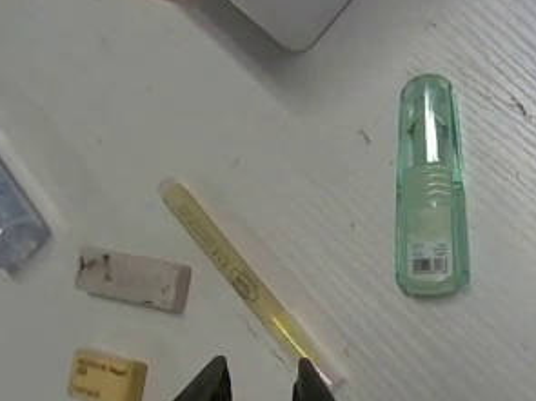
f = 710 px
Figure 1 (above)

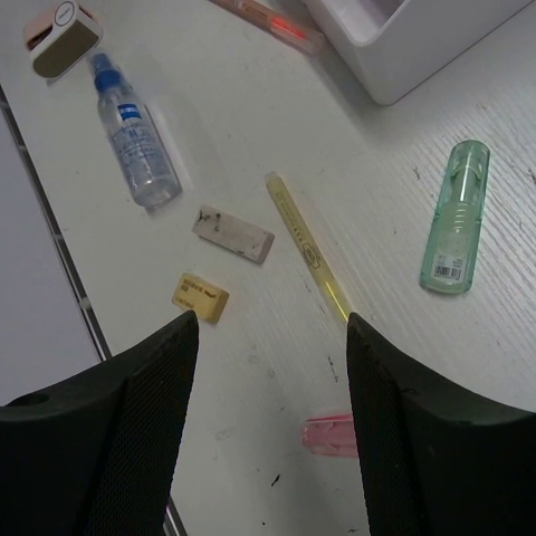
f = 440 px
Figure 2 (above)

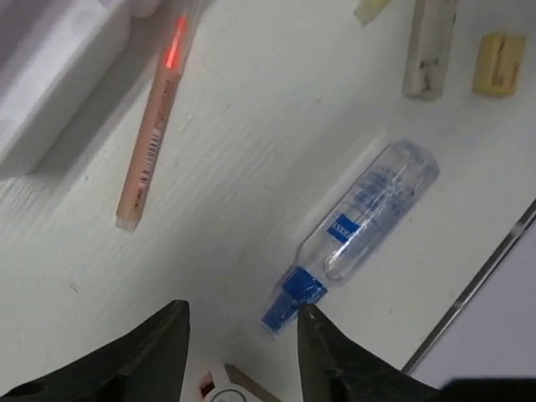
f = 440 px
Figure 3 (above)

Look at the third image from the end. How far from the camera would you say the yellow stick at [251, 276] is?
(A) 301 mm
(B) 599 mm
(A) 301 mm
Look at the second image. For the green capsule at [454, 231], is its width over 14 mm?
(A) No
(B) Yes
(B) Yes
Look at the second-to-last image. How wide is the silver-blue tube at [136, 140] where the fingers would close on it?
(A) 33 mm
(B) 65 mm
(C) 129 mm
(A) 33 mm
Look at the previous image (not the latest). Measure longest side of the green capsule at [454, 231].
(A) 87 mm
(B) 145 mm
(A) 87 mm
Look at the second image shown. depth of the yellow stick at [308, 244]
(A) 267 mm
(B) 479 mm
(A) 267 mm
